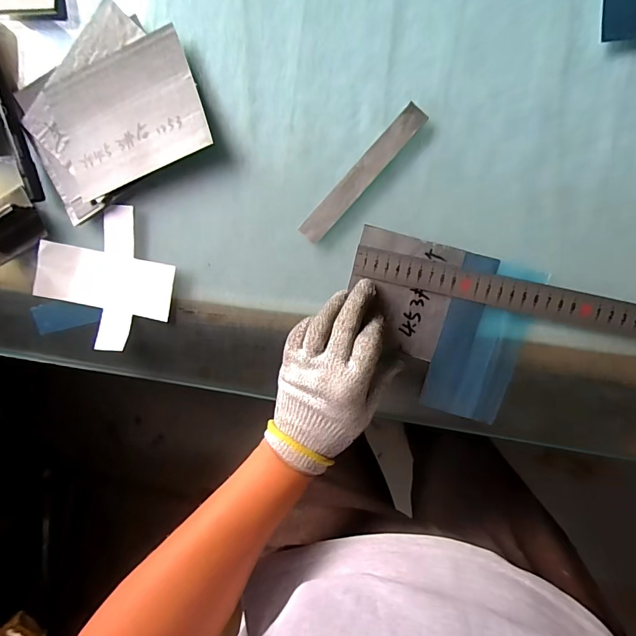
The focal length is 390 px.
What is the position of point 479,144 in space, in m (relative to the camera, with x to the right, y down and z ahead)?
(0.141, -0.151, 0.341)

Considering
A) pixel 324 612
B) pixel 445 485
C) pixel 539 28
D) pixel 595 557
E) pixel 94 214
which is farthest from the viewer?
pixel 595 557

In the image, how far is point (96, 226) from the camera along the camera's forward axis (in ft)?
1.275

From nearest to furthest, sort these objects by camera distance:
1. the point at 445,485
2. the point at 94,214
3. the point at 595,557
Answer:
the point at 94,214
the point at 445,485
the point at 595,557

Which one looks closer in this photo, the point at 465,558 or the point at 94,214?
the point at 465,558

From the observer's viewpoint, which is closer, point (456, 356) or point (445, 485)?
point (456, 356)

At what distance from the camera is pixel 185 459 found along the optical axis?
128.5cm

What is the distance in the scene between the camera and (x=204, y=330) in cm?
38.9

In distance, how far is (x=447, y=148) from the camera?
343 millimetres

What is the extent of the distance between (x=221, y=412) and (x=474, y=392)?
1118mm

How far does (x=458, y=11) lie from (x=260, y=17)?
173 mm

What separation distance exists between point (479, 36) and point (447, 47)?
0.088 feet

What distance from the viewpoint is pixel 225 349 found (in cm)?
38.9

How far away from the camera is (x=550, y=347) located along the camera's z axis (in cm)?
34.5

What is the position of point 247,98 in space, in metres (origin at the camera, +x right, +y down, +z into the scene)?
(-0.065, -0.202, 0.360)

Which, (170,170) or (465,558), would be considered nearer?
(465,558)

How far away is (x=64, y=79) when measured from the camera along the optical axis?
363mm

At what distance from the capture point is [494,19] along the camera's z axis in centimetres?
32.8

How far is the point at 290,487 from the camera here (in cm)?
33.3

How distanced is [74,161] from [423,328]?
0.368 metres

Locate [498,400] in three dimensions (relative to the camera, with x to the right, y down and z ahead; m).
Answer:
(0.164, 0.076, 0.357)

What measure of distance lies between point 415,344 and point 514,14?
28.9cm

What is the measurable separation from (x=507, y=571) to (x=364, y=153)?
1.239ft
